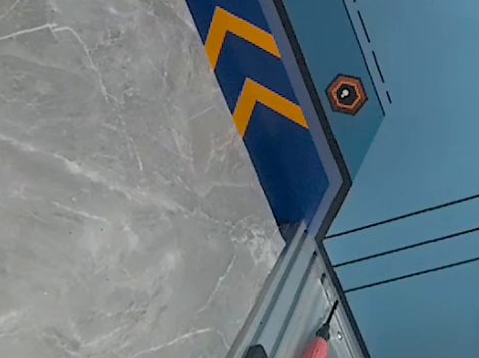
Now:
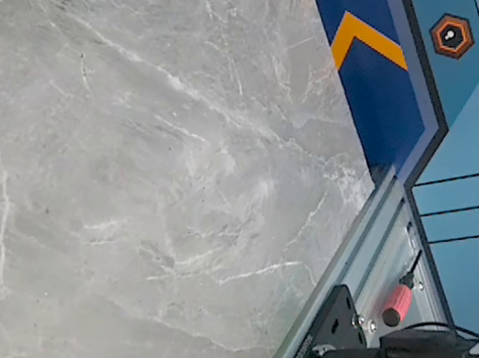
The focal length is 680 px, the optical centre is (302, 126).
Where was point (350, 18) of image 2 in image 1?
[250, 84]
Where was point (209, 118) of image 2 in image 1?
[110, 198]
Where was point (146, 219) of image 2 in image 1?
[48, 306]
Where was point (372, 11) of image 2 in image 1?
[271, 76]
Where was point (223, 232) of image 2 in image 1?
[130, 308]
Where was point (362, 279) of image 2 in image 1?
[277, 337]
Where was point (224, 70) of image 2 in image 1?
[124, 149]
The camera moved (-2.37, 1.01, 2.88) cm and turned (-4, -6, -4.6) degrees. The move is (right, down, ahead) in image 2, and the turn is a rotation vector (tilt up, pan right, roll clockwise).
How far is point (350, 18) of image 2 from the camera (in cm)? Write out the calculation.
Match in image 1: (250, 84)
Lens distortion: small, but non-square pixels can throw off triangulation
Depth ≈ 75.9 cm
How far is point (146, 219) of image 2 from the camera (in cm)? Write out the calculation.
Match in image 1: (48, 306)
Lens distortion: small, but non-square pixels can throw off triangulation
Depth ≈ 41.2 cm
